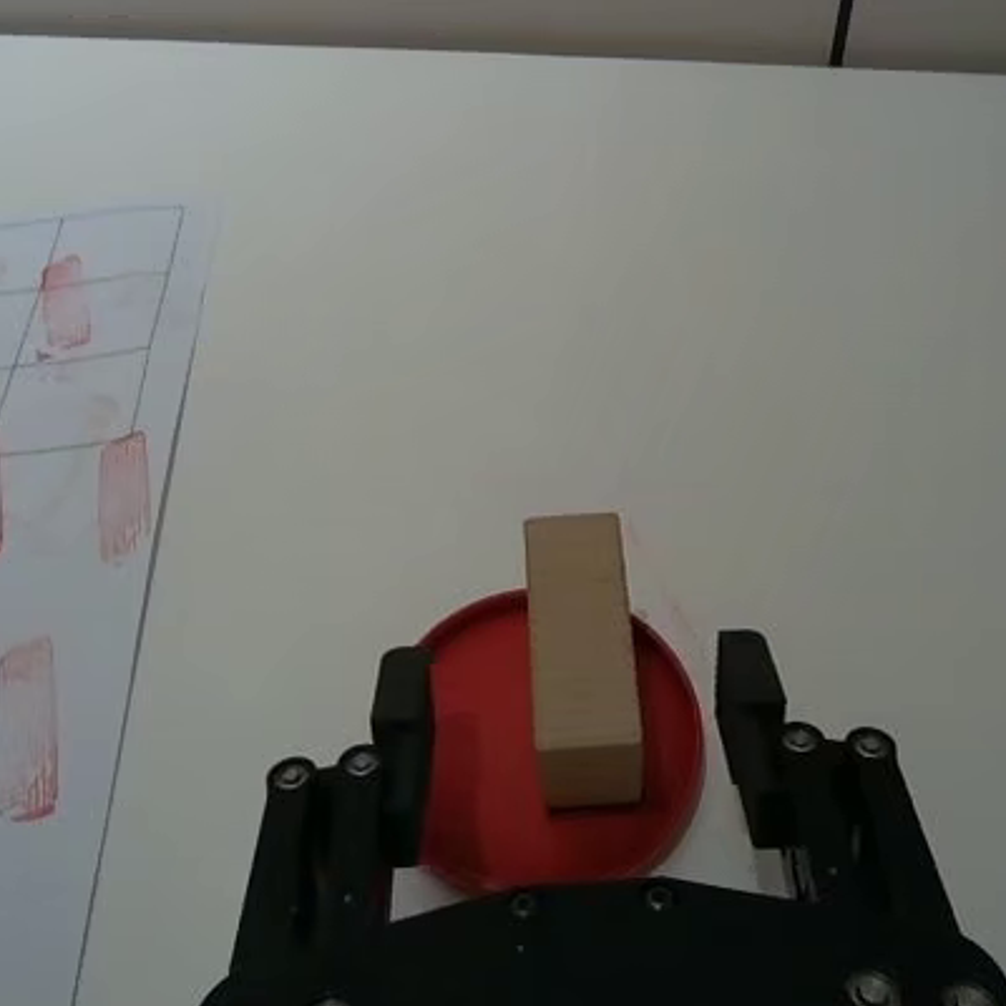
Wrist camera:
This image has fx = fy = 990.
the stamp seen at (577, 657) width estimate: 1.8 centimeters
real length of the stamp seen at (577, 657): 5.5 centimeters
